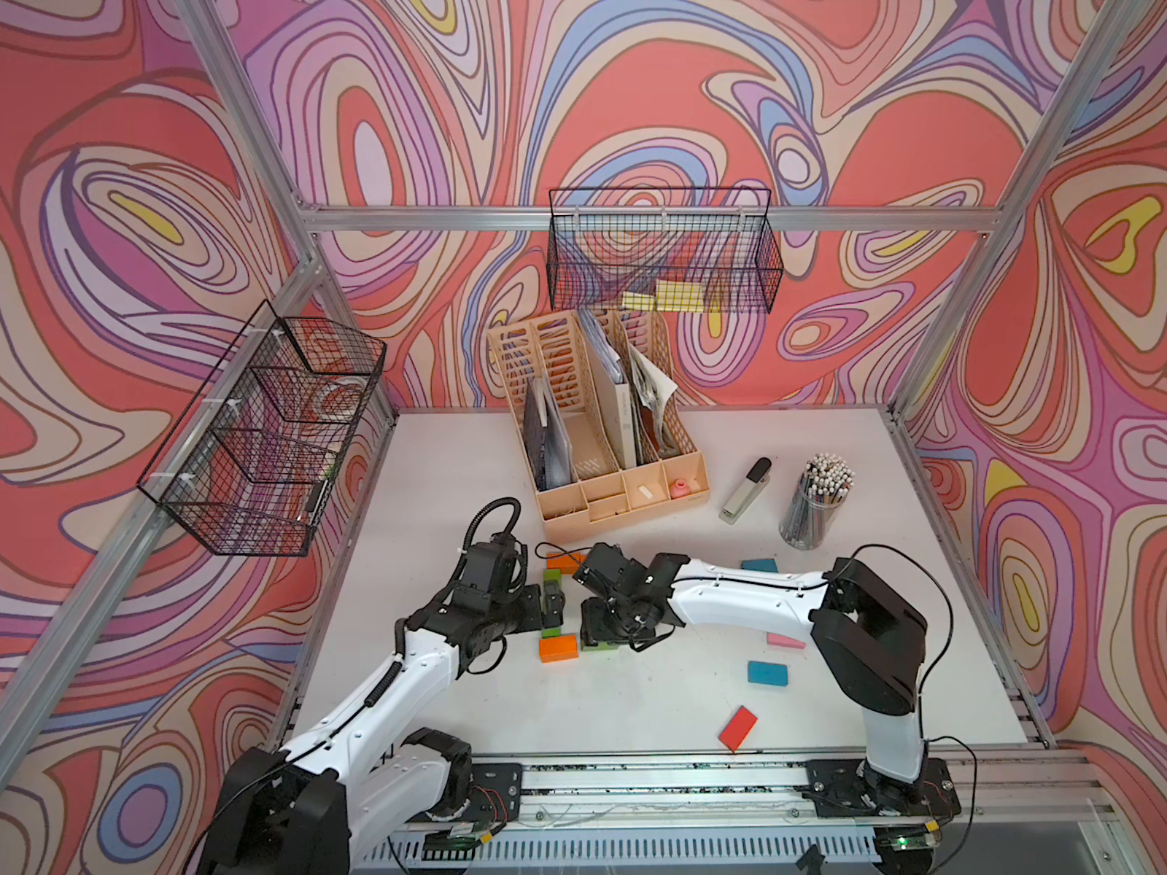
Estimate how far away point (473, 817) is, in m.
0.725
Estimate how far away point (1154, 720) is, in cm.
67.4
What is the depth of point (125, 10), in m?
0.606
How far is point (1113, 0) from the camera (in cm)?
70.2
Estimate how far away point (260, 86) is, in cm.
77.1
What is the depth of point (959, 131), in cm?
83.2
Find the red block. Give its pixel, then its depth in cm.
(740, 724), 80.5 cm
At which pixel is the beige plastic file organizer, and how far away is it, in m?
(607, 434), 1.058 m
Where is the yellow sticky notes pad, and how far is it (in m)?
(683, 297), 0.841 m
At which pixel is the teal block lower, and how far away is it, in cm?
(774, 675), 85.1 cm
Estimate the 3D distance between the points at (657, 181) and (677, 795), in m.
0.959
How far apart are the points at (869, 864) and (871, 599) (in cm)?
45.9
